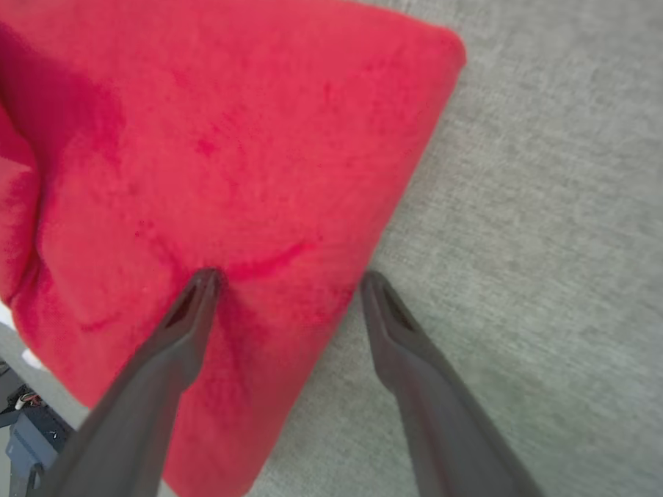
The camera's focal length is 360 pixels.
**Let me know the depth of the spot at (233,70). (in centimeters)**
Its depth is about 10.7 cm.

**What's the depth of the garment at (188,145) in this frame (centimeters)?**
The depth is 11.3 cm.

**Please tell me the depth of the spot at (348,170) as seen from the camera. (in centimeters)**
10.1 cm, roughly.

